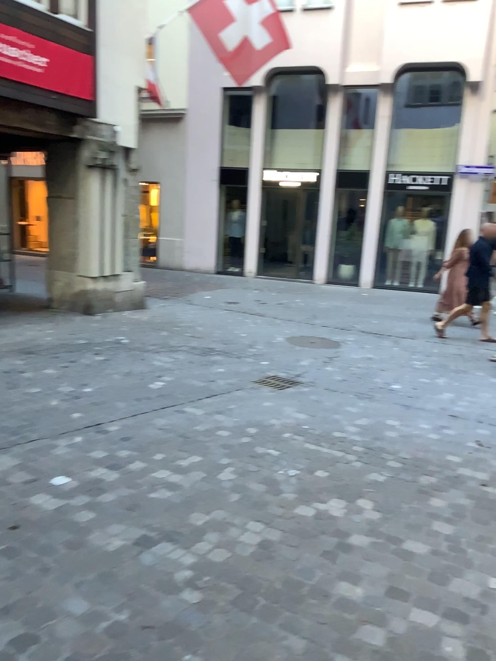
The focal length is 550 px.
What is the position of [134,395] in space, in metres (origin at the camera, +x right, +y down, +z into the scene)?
(-0.91, 0.58, 4.41)

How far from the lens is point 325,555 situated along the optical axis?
2336 millimetres

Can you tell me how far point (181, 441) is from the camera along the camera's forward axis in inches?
138

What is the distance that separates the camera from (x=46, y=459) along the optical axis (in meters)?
3.07

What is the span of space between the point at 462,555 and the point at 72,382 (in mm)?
3287

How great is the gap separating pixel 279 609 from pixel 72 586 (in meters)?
0.75

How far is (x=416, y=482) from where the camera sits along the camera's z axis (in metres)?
3.20

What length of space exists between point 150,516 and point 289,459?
109cm

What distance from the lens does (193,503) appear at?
8.85ft

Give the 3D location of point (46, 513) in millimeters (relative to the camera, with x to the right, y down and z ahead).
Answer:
(-910, 865, 2488)

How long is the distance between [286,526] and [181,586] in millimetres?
664

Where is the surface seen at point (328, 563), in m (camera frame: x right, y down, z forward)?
(0.34, 1.00, 2.28)

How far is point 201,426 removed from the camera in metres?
3.84

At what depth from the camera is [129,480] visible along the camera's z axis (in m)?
2.90

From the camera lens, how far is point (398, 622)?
1.95 metres

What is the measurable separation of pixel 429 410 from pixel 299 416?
122 cm

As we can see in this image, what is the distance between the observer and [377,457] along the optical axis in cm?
355
